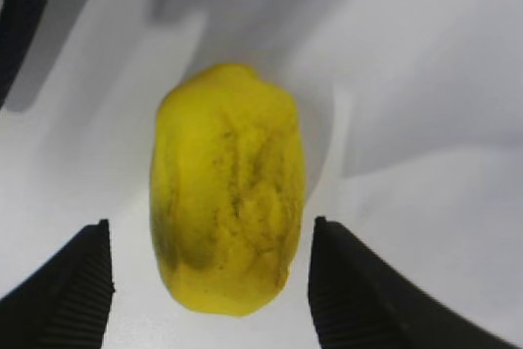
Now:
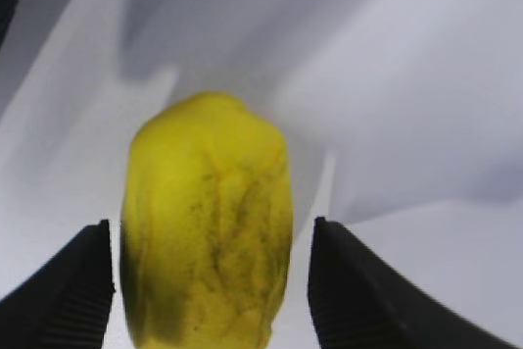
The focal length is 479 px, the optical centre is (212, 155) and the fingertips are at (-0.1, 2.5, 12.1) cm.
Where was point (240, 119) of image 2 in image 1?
[254, 84]
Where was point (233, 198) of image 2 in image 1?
[250, 153]
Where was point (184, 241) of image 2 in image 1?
[207, 191]
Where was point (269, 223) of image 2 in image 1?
[283, 175]
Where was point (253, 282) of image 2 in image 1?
[270, 227]
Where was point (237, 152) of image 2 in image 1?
[252, 113]
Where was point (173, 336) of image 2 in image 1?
[201, 276]
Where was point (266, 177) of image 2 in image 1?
[279, 135]
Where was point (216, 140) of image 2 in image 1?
[233, 103]
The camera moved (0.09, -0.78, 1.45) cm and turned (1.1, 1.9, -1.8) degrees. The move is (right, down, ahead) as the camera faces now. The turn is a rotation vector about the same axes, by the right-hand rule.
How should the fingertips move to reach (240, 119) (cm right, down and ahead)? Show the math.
In image 1: (254, 84)
Lens distortion: small
Without the rotation = (254, 84) rotated by (-1.1, -1.9, 1.8) degrees = (240, 95)
Shift in y = 95 - 119 = -24 px
Pixels from centre = 95 - 155 = -60 px
Depth = (focal length * move down - pixels from centre * move ahead) / shift = (479 * (-0.78) - (-60) * 1.45) / (-24) = (-373.62 - (-87)) / (-24) = -286.62 / (-24) = 11.9 cm
Right of the camera = (x - centre x) * depth / focal length = (240 - 212) * 11.9 / 479 = 0.7 cm
Down from the camera = (y - centre y) * depth / focal length = (119 - 155) * 11.9 / 479 = -0.9 cm
Offset = (right, down, depth) - fingertips = (0.7, -0.9, 11.9) - (-0.1, 2.5, 12.1) = (0.8, -3.4, -0.2) cm
Between the fingers? no
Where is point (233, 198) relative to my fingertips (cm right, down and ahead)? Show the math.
In image 1: (250, 153)
Lens distortion: small
Without the rotation = (250, 153) rotated by (-1.1, -1.9, 1.8) degrees = (234, 163)
Shift in y = 163 - 198 = -35 px
Pixels from centre = 163 - 155 = 8 px
Depth = (focal length * move down - pixels from centre * move ahead) / shift = (479 * (-0.78) - 8 * 1.45) / (-35) = (-373.62 - 11.6) / (-35) = -385.22 / (-35) = 11.0 cm
Right of the camera = (x - centre x) * depth / focal length = (233 - 212) * 11.0 / 479 = 0.5 cm
Down from the camera = (y - centre y) * depth / focal length = (198 - 155) * 11.0 / 479 = 1.0 cm
Offset = (right, down, depth) - fingertips = (0.5, 1.0, 11.0) - (-0.1, 2.5, 12.1) = (0.6, -1.5, -1.1) cm
Between the fingers? no
